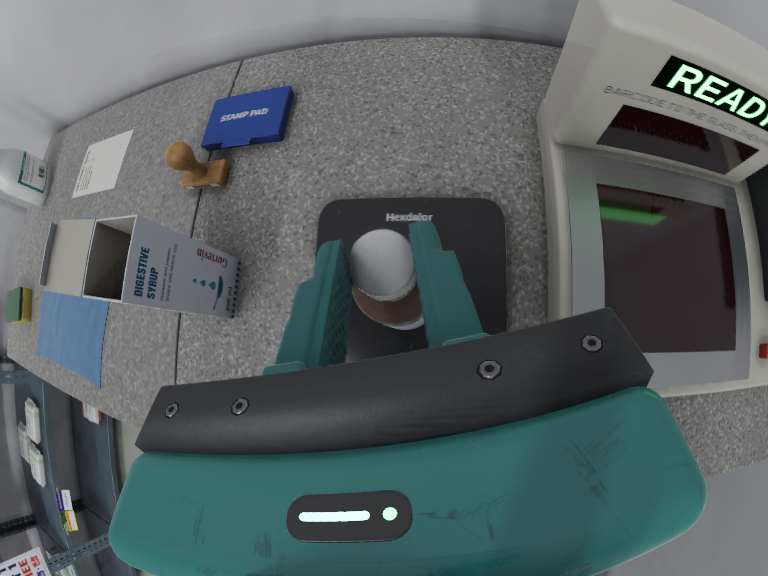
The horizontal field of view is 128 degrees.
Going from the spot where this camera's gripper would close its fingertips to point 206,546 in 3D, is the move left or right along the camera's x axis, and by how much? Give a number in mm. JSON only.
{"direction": "left", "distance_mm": 27}

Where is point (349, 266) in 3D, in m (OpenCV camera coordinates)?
(-0.015, -0.009, 0.149)

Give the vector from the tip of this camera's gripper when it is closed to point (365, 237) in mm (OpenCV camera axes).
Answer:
(-6, -5, -2)

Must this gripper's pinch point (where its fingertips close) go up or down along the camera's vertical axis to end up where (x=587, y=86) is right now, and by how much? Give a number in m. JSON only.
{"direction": "up", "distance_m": 0.124}

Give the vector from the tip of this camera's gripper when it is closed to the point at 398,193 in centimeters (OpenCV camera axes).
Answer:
(1.6, -7.4, 17.1)

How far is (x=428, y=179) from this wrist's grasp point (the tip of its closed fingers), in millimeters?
195

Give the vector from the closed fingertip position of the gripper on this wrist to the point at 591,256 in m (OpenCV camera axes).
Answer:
(0.171, -0.009, 0.093)

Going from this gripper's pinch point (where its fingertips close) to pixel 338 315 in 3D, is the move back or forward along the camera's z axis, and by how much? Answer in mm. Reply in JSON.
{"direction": "back", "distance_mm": 35}

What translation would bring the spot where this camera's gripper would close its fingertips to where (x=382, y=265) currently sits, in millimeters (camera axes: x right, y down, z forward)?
(1, 7, -5)

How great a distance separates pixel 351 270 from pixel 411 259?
0.03 m

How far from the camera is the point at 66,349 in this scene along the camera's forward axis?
373 mm

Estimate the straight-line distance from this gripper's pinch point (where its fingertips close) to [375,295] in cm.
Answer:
2.1

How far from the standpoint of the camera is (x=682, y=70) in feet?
0.43

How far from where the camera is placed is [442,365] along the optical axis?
2.45 inches

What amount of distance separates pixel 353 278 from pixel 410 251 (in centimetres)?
2.7

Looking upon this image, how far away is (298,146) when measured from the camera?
13.73 inches

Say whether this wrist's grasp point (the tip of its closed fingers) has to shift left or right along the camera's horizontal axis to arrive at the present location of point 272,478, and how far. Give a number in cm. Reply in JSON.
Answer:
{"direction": "left", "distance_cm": 1.7}

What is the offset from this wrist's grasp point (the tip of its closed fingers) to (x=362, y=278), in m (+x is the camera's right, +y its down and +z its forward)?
(-0.007, 0.013, -0.005)

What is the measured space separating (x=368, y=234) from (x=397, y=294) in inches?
1.16

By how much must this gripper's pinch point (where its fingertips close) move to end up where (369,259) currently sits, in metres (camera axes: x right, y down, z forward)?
(-0.004, 0.004, -0.004)
